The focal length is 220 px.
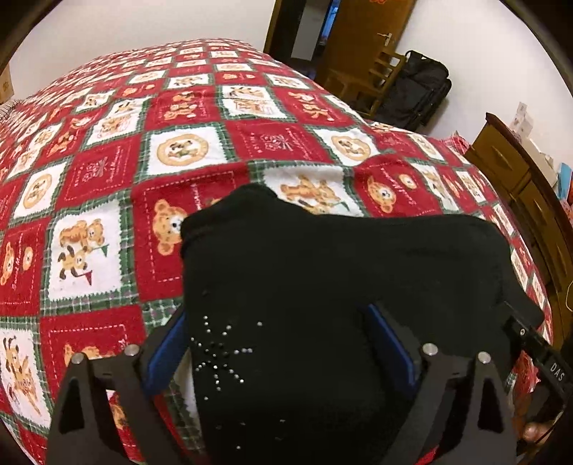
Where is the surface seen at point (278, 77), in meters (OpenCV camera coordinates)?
(-0.003, -0.322, 0.334)

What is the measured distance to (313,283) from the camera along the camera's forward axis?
4.11 inches

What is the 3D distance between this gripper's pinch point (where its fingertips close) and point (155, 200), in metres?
0.108

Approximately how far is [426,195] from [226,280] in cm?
20.2

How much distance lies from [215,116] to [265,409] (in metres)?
0.256

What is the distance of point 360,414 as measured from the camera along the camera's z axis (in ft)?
0.209

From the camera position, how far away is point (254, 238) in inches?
4.41

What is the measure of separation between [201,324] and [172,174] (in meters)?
0.114

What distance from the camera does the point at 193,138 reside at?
0.579ft

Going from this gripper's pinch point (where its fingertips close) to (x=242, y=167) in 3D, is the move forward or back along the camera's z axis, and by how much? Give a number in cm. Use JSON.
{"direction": "forward", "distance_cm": 2.1}

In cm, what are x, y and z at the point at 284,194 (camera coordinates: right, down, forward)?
(0.4, -3.6, 15.7)

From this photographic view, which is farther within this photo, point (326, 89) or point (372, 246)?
point (326, 89)

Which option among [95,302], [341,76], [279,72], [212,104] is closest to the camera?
[95,302]

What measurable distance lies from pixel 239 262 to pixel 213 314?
0.028 meters

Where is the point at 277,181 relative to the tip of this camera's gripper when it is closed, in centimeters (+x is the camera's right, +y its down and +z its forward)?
(-0.1, -8.1, 3.0)

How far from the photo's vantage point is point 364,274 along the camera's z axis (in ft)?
0.377

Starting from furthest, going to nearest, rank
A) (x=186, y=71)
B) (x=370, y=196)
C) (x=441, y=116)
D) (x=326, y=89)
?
1. (x=326, y=89)
2. (x=441, y=116)
3. (x=186, y=71)
4. (x=370, y=196)

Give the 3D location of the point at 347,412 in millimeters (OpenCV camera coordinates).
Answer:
(27, 67, 65)

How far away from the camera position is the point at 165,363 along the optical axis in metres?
0.067

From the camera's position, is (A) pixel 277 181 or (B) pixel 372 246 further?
(A) pixel 277 181

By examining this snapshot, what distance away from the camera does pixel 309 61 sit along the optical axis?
8.600ft

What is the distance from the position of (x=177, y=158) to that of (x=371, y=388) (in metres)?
0.201

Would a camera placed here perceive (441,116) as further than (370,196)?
Yes

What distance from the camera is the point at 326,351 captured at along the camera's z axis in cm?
8.5

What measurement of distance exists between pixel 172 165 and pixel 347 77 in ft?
5.648

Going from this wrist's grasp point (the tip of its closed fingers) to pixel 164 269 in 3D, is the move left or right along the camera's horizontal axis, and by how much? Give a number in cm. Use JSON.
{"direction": "left", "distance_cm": 6.6}

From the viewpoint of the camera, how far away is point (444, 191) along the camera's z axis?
207 millimetres
